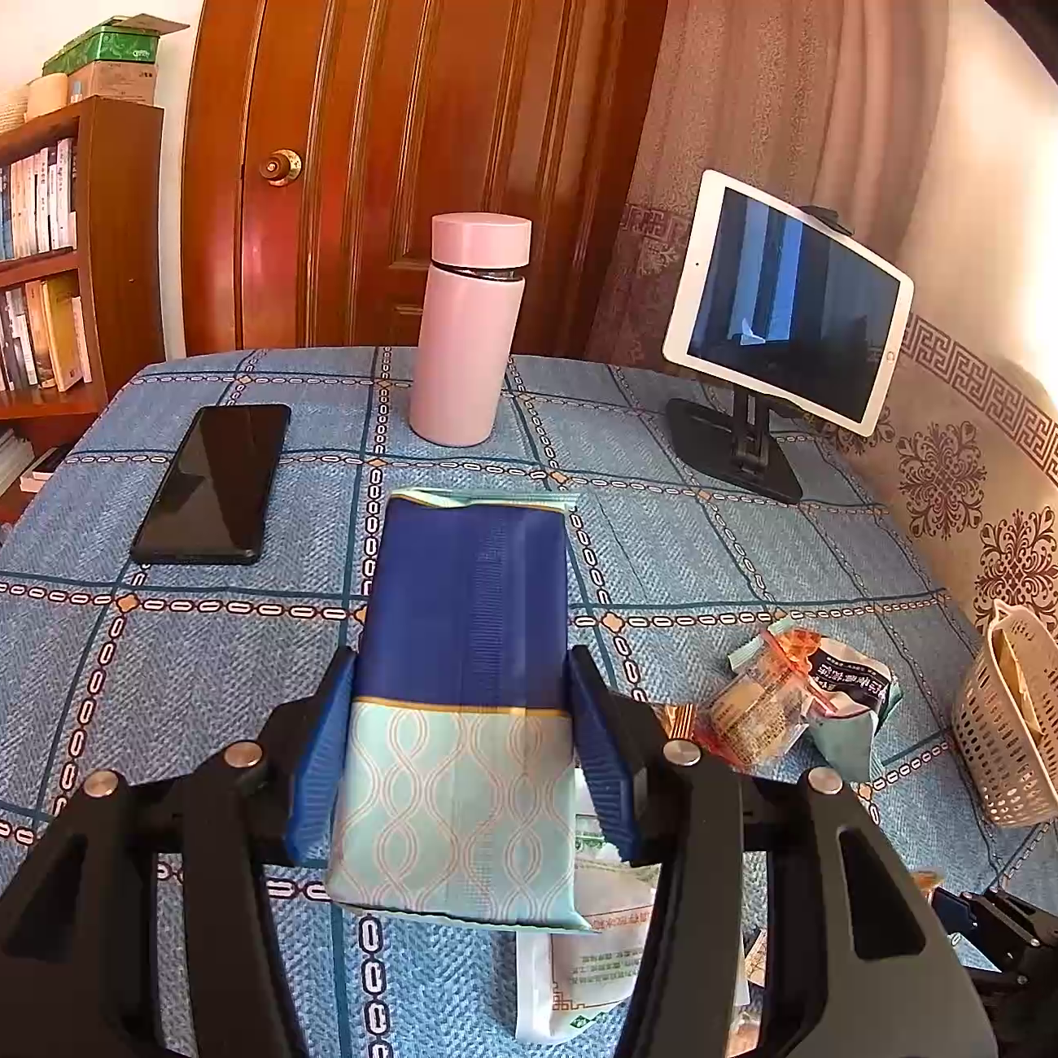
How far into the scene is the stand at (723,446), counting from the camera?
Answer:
About 42.5cm from the camera.
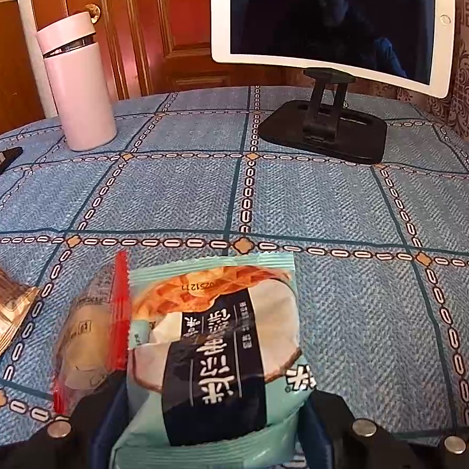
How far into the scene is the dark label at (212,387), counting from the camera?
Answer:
About 8.3cm from the camera.
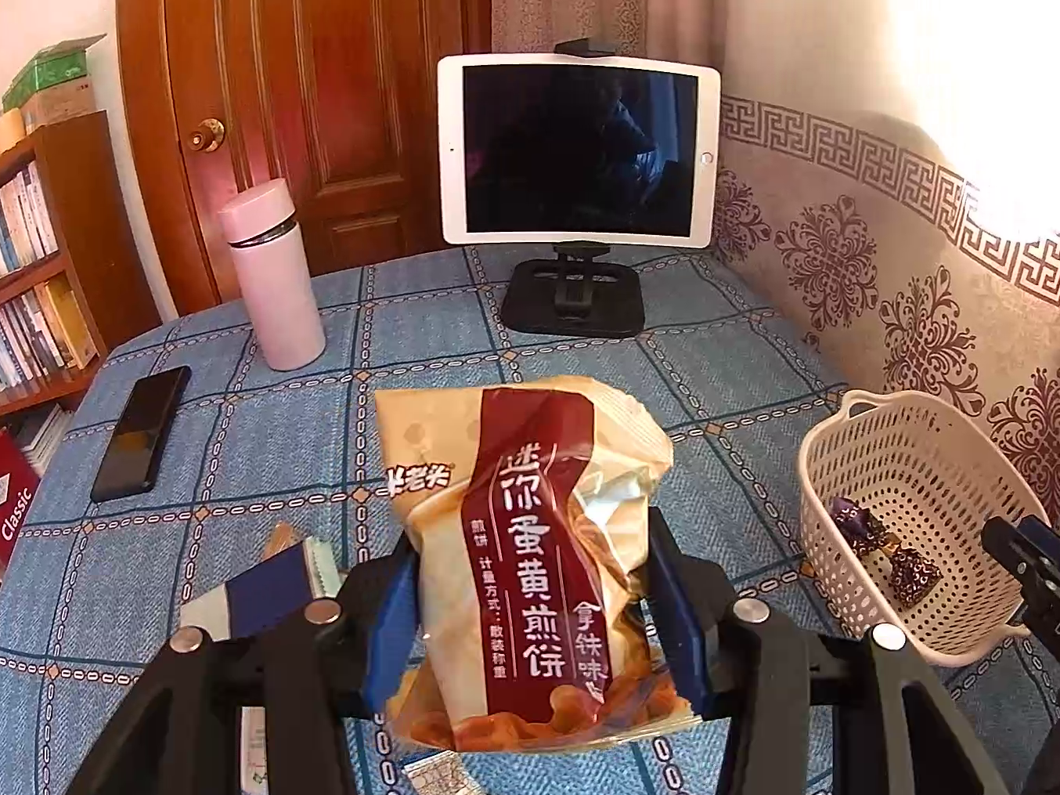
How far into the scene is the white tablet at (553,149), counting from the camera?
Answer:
About 36.2cm from the camera.
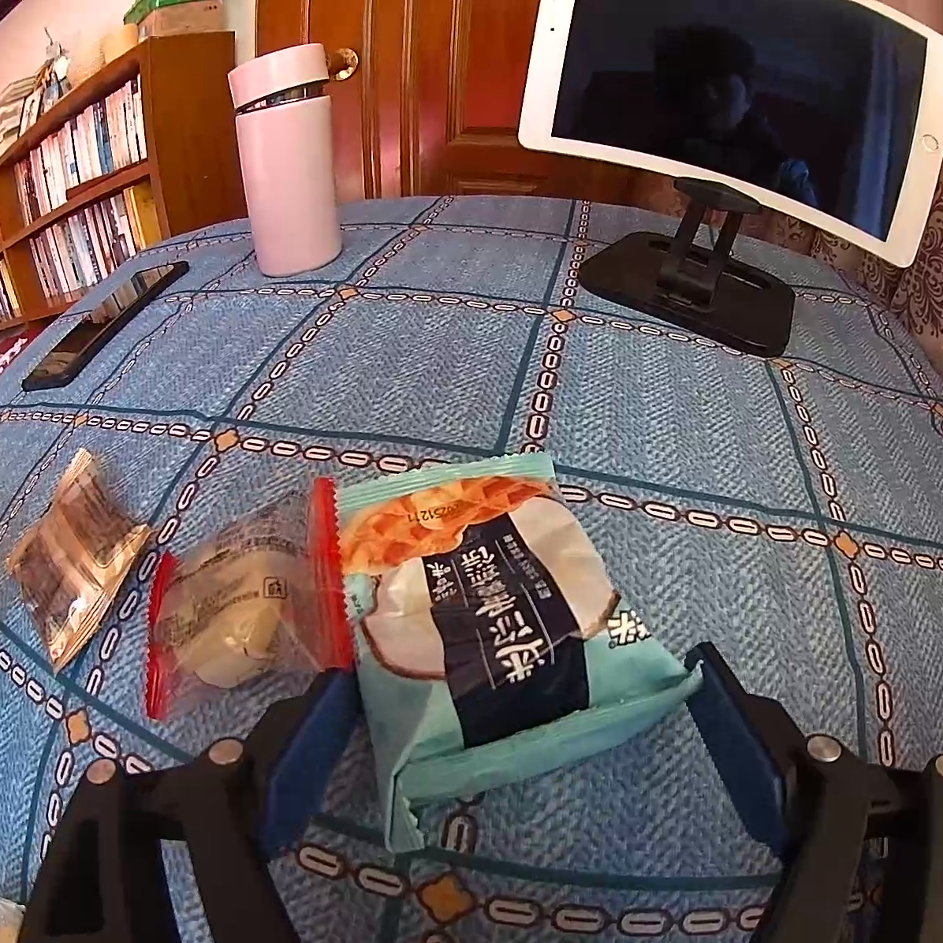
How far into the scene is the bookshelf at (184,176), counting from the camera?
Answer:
About 54.4cm from the camera.
